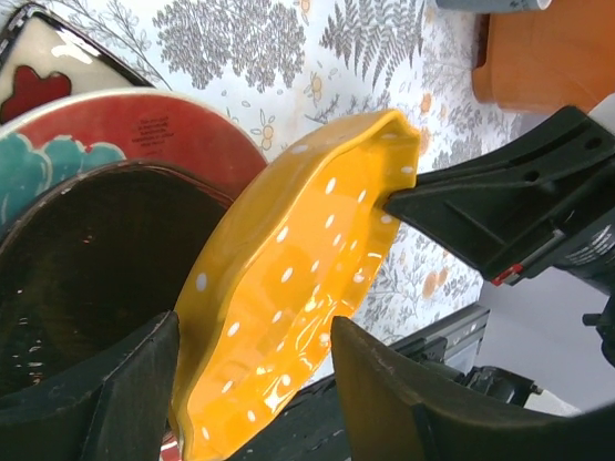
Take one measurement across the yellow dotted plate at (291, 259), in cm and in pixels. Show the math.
Real size ~ 15.8 cm
Edge pixels: (178, 433), (389, 111)
Apparent size = sqrt((389 - 178)**2 + (433 - 111)**2) = 385 px
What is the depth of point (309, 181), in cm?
14.3
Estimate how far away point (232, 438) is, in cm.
23.8
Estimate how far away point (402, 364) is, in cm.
9.7
